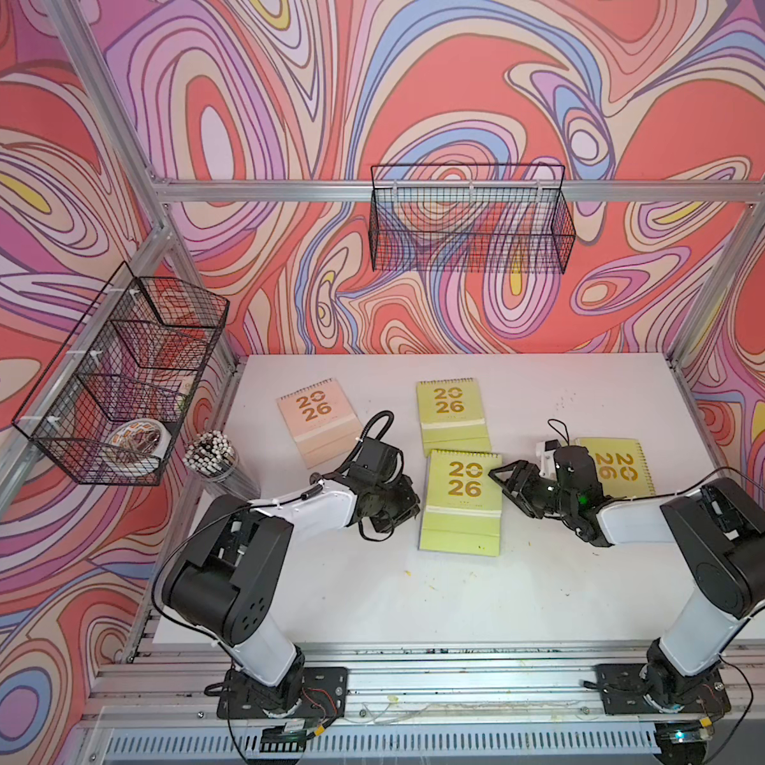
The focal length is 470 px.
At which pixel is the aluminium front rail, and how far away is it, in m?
(408, 704), 0.742 m
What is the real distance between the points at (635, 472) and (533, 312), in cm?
44.7
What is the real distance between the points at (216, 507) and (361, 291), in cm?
72.7
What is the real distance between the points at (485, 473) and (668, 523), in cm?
45.3
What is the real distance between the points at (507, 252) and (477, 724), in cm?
89.9
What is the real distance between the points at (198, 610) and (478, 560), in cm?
54.2
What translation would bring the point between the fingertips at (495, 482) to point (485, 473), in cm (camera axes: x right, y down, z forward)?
-2.0, -1.5, 1.0
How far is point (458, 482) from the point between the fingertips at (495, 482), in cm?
7.6
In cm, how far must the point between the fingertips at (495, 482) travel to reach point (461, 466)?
7.7
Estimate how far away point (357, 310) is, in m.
1.160
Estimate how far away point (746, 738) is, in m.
0.692
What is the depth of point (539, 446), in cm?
92.9
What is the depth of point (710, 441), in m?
1.120
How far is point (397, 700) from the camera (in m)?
0.746
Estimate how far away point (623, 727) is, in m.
0.724
